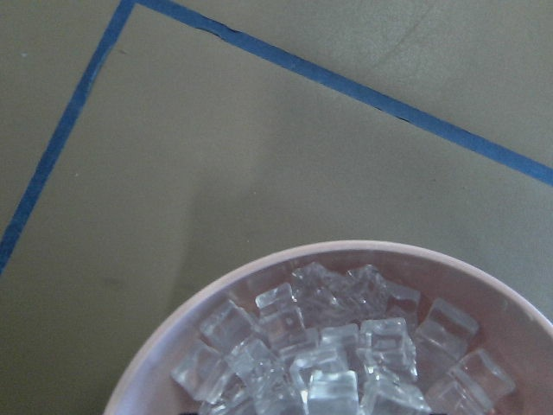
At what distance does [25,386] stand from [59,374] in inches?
0.87

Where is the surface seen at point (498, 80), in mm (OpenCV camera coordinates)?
(140, -79, 253)

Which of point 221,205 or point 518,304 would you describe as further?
point 221,205

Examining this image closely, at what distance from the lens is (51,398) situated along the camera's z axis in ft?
0.798

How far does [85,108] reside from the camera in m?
0.253

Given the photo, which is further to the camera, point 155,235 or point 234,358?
point 155,235

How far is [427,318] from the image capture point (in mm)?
198

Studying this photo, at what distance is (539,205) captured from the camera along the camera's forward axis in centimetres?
24.9

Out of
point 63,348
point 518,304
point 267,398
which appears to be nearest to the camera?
point 518,304

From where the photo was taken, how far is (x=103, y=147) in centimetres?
25.1

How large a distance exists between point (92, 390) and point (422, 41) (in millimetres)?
299

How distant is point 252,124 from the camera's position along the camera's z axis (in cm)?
25.1

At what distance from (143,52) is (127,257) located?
0.426ft

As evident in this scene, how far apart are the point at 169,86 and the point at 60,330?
166 millimetres

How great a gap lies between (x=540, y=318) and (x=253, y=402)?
126 millimetres

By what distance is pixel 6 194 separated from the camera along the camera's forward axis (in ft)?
0.821

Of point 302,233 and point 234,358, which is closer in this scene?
point 234,358

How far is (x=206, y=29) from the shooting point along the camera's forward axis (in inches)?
10.01

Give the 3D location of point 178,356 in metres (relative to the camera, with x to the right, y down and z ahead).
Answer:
(-0.048, 0.073, 0.193)

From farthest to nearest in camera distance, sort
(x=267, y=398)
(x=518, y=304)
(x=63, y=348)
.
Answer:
(x=63, y=348) > (x=267, y=398) > (x=518, y=304)

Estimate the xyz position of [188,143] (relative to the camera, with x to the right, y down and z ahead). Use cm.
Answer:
(-5.6, -4.0, 25.1)

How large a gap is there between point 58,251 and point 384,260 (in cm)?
19.7

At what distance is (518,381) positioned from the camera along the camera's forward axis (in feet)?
0.607
